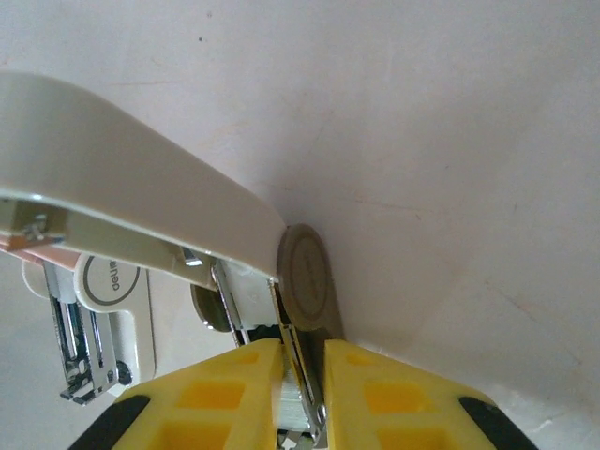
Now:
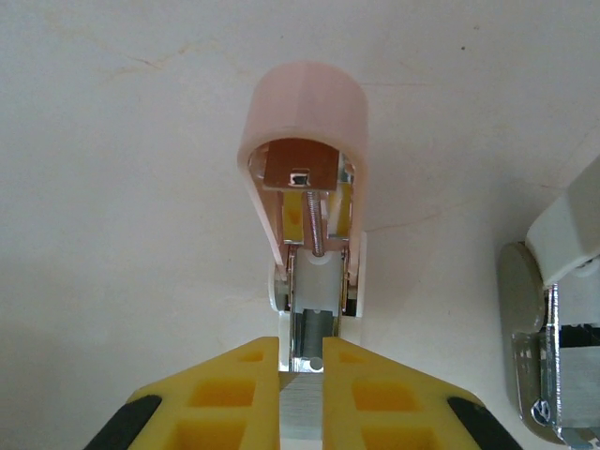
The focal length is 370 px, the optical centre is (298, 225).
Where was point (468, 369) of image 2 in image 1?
hidden
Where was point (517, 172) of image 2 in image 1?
[260, 172]
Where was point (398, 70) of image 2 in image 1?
[151, 69]
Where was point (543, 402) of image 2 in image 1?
hidden
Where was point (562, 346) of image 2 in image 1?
hidden
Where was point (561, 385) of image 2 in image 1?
hidden
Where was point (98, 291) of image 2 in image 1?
out of view
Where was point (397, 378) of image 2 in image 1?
on the gripper
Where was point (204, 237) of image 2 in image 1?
hidden
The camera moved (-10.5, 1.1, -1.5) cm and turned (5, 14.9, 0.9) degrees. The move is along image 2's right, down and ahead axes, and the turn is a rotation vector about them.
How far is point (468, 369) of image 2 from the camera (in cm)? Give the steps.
Match in image 1: hidden, so can't triangulate
Estimated depth ≈ 12.3 cm
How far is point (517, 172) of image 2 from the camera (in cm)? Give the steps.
Match in image 1: (260, 172)
Lens distortion: small
Without the rotation = (260, 172) rotated by (-5, -14.9, -0.9) degrees = (158, 204)
Parallax in x = 158 - 517 = -359 px
Pixels from centre = 158 - 298 = -140 px
Depth = (focal length × move right - pixels from centre × move ahead) / parallax = (370 × (-10.5) - (-140) × (-1.5)) / (-359) = (-3885 - 210) / (-359) = -4095 / (-359) = 11.4 cm
